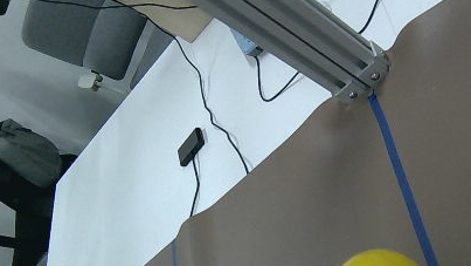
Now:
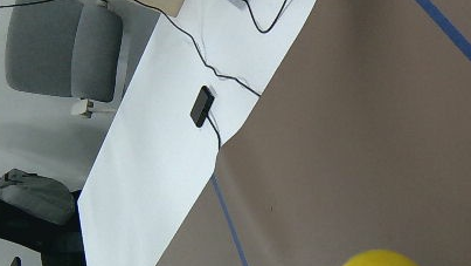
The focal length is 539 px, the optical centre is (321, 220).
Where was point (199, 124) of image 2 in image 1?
[183, 164]
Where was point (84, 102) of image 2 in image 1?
[93, 76]
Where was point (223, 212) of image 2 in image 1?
out of view
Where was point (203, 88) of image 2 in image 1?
[196, 130]
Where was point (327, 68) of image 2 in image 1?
[301, 191]
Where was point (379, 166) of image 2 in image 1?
out of view
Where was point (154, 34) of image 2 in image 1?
[167, 51]
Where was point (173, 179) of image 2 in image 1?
[147, 206]
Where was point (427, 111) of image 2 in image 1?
out of view
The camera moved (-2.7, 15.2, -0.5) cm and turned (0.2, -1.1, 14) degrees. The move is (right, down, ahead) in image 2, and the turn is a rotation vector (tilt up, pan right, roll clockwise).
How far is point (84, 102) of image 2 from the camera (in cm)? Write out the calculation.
Same point in image 1: (93, 76)
Lens distortion: small
With the camera's turn undone = (93, 76) rotated by (-0.2, 1.1, -14) degrees = (78, 137)
Shift in y = 137 - 102 = 35 px
Pixels from centre = 137 - 220 = -83 px
Depth = (focal length * move down - pixels from centre * move ahead) / shift = (539 * 15.2 - (-83) * (-0.5)) / 35 = (8192.8 - 41.5) / 35 = 8151.3 / 35 = 232.9 cm
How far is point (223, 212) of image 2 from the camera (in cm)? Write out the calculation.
Same point in image 1: out of view, so can't triangulate
Estimated depth ≈ 78.8 cm
